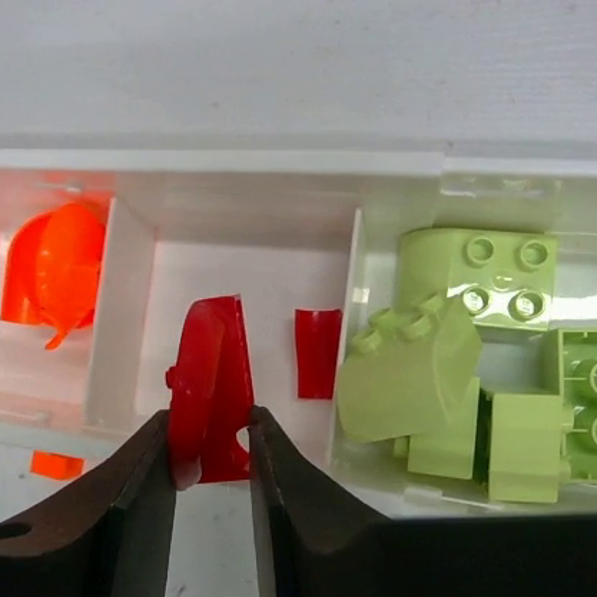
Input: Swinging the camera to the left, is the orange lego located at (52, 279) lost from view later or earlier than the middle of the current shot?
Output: later
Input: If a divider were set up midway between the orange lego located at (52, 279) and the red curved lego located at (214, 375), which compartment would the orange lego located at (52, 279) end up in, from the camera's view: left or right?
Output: left
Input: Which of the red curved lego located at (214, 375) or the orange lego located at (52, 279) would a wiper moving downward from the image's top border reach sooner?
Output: the orange lego
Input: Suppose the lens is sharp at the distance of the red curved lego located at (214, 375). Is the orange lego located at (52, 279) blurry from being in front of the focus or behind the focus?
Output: behind the focus
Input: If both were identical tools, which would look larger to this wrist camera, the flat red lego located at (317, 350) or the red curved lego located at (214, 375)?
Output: the red curved lego
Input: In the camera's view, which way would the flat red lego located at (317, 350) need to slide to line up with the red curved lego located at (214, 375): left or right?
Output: left
